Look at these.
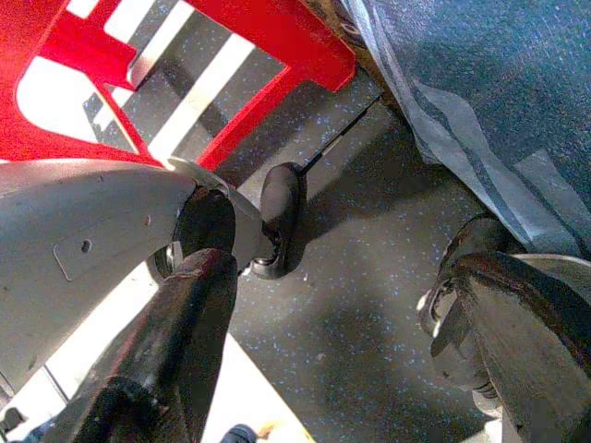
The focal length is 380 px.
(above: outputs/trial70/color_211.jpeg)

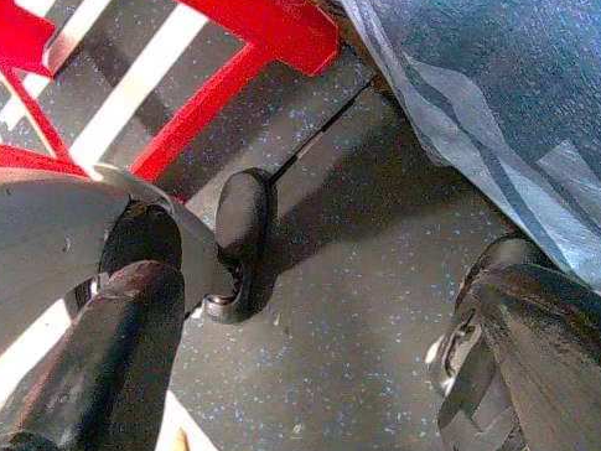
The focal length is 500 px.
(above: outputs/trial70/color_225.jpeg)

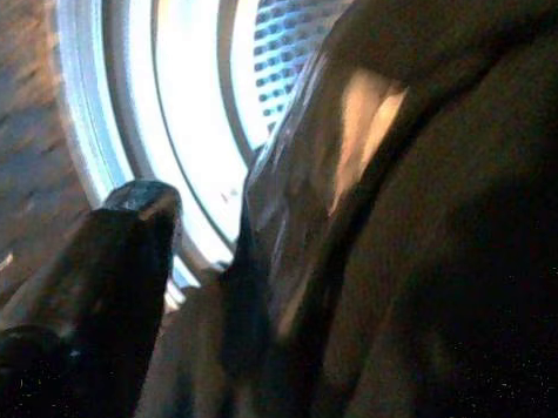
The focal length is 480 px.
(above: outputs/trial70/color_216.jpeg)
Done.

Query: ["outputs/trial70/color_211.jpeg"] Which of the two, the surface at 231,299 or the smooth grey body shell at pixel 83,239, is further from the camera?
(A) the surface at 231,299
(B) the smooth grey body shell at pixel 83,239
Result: (B) the smooth grey body shell at pixel 83,239
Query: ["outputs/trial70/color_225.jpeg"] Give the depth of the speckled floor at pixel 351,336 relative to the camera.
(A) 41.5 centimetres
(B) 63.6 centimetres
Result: (B) 63.6 centimetres
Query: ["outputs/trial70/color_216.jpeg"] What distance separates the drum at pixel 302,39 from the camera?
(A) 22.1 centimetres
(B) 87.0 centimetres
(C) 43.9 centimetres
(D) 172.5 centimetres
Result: (C) 43.9 centimetres
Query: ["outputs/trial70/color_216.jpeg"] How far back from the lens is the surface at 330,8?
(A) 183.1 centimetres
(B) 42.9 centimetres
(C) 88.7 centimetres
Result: (B) 42.9 centimetres
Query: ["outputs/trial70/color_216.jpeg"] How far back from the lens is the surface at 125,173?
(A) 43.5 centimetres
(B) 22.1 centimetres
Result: (A) 43.5 centimetres
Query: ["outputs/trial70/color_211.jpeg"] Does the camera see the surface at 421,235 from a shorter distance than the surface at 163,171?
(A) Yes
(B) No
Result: (B) No
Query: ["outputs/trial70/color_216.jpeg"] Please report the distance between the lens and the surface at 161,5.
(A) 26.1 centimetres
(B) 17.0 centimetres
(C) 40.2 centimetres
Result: (C) 40.2 centimetres
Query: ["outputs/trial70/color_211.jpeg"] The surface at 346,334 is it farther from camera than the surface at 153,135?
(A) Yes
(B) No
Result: (B) No
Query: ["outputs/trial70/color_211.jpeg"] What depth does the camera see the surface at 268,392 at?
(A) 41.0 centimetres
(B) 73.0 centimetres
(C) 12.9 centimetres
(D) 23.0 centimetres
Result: (B) 73.0 centimetres
